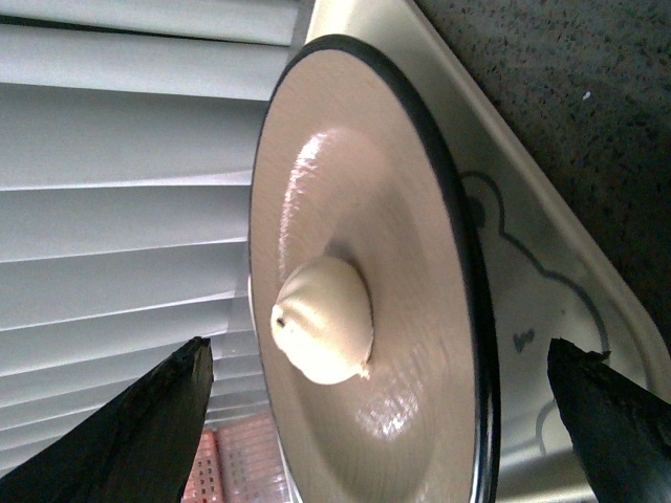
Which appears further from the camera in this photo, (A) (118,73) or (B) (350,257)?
(A) (118,73)

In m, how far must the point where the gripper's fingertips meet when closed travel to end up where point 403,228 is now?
0.06

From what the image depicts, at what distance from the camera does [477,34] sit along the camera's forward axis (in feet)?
0.48

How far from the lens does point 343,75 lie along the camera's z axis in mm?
140

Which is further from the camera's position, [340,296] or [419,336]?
[340,296]

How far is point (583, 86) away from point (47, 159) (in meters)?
0.41

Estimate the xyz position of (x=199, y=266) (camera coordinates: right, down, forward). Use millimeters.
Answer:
(-202, 15, 621)

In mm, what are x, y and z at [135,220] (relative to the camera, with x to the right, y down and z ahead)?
(-229, -41, 477)

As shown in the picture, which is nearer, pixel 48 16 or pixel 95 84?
pixel 48 16

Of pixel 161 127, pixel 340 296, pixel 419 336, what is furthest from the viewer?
pixel 161 127

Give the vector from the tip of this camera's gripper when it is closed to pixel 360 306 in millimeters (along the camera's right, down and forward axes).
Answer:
(3, -1, 78)

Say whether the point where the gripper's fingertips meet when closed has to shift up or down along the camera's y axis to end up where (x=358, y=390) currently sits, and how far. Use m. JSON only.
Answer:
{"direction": "down", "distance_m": 0.041}

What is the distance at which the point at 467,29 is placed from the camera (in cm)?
15.2

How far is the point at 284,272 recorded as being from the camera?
0.856 ft

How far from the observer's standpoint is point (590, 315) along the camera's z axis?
0.370 ft

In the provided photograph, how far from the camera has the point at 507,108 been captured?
0.14 m

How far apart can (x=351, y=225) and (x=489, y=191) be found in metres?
0.07

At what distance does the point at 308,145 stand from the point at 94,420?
0.15m

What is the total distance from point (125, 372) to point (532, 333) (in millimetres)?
856

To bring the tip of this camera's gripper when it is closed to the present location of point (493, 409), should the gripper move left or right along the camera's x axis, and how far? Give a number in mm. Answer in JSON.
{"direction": "right", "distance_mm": 27}

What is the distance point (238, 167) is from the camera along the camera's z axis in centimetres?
42.7

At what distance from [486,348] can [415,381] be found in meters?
0.07

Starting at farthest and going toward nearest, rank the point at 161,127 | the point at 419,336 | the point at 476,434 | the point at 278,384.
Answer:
the point at 161,127, the point at 278,384, the point at 419,336, the point at 476,434

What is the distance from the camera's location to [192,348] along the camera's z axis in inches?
3.56

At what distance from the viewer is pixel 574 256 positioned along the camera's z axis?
0.11 meters

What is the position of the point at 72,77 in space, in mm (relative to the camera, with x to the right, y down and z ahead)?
(-198, -135, 311)

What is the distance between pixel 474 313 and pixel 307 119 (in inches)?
5.05
